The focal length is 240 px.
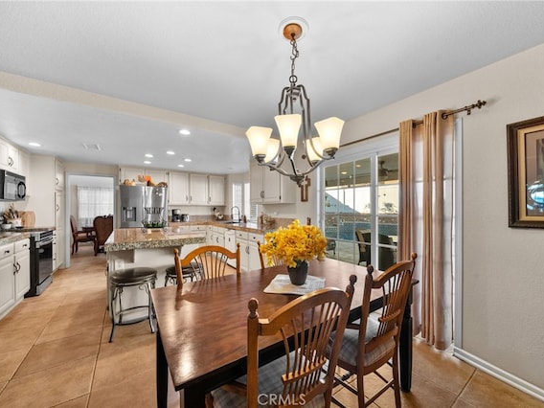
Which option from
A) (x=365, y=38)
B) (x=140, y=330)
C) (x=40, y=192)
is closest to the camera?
(x=365, y=38)

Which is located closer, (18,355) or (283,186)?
(18,355)

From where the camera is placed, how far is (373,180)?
9.04 ft

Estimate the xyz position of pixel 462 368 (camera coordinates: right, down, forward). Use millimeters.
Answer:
(1514, 1304, 1846)

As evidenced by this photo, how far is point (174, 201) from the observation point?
20.9ft

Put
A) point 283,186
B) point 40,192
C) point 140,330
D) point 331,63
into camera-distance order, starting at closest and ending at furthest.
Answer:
point 331,63, point 140,330, point 283,186, point 40,192

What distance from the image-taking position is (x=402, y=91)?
223 cm

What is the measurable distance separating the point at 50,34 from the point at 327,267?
2511 mm

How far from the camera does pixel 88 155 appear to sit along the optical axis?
4.79 meters

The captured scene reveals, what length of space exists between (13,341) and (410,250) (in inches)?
149

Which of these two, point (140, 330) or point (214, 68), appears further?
point (140, 330)

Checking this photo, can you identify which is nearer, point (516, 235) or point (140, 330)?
point (516, 235)

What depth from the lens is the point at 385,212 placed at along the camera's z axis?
2648 mm

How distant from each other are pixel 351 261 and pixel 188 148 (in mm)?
3133

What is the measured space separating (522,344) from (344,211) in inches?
75.9

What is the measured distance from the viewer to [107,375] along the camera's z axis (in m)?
1.86

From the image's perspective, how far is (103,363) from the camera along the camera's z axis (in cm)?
201

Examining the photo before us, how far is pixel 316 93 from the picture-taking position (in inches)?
89.9

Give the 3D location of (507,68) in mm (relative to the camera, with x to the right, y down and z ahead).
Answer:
(1743, -1002, 1706)

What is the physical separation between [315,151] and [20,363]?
2868mm

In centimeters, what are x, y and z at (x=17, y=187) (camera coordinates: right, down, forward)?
(-386, -25, 383)

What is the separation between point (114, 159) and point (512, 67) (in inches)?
238

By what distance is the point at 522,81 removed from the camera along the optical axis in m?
1.64
